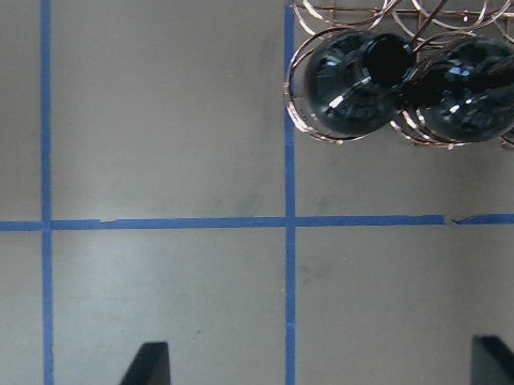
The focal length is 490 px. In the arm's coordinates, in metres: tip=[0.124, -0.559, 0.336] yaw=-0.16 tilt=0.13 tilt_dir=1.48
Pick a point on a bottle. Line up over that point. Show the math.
Bottle: pixel (357, 103)
Where the gripper would land: (297, 235)
Offset right in the image ~ 0.036 m
Offset up in the image ~ 0.102 m
Image right, in the arm's axes = (cos(yaw), sin(yaw)) = (cos(-0.16), sin(-0.16)) = (0.987, -0.159)
Image up, in the arm's axes = (-sin(yaw), cos(yaw)) = (0.159, 0.987)
Move = offset right * image right + offset up * image up = 0.036 * (0.987, -0.159) + 0.102 * (0.159, 0.987) = (0.052, 0.095) m
Goal = tip + move = (0.124, -0.559) + (0.052, 0.095) = (0.176, -0.464) m
Distance to move = sqrt(0.052**2 + 0.095**2) = 0.108 m
Already lined up (within 0.02 m)? 0.108 >= 0.02, so no
